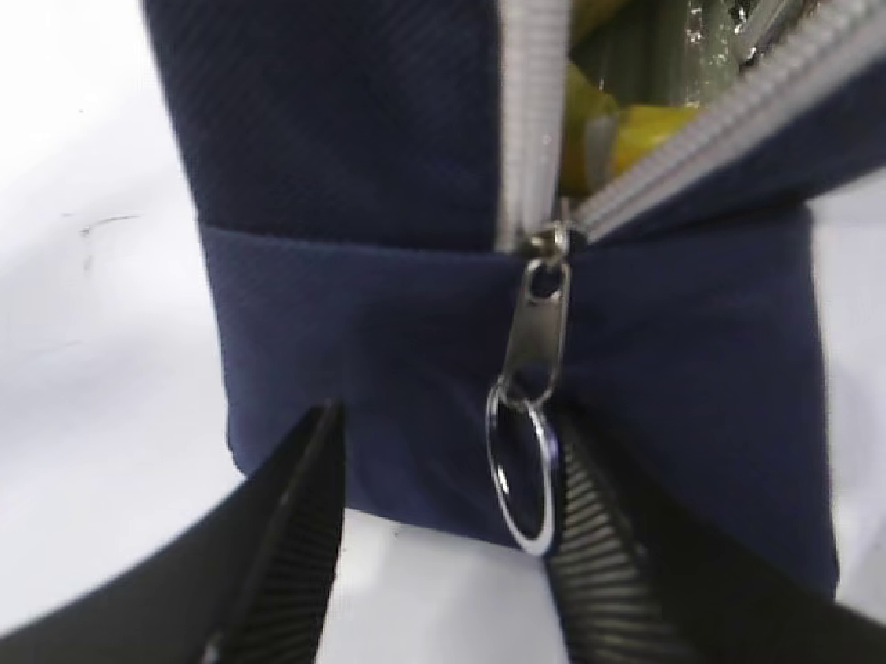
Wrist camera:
1. What is the zipper teeth at (841, 40)'s position relative to the fingertips, in the tool frame? [inches]
right by 1.5 inches; up by 2.7 inches; back by 1.3 inches
